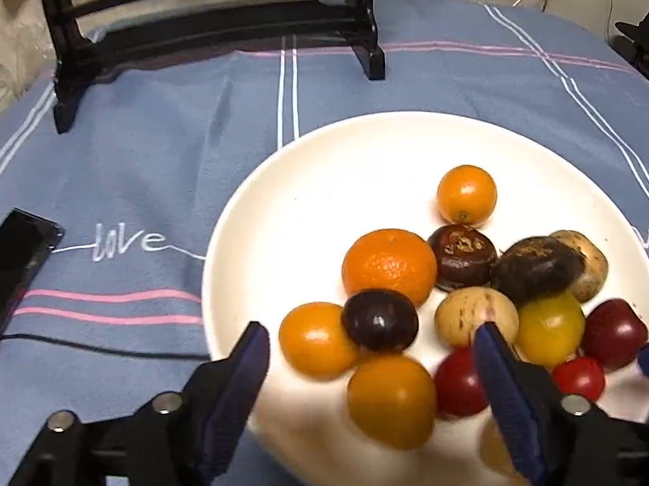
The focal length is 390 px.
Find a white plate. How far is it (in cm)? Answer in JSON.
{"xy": [361, 174], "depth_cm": 25.6}
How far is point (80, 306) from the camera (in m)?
0.186
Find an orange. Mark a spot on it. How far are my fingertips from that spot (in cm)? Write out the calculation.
Where the fingertips would meet: at (368, 328), depth ≈ 13.1 cm
Orange: at (393, 257), depth ≈ 17.7 cm
Forward = object depth − fingertip depth = 17.7 − 13.1 = 4.6 cm
Right of the fingertips ≈ 1.1 cm
Down from the fingertips ≈ -2.1 cm
Distance = √(forward² + right² + down²) = √(4.6² + 1.1² + (-2.1)²) = 5.2 cm
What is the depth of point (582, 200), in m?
0.241
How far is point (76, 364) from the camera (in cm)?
16.3
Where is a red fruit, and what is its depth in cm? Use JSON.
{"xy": [459, 389], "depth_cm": 15.1}
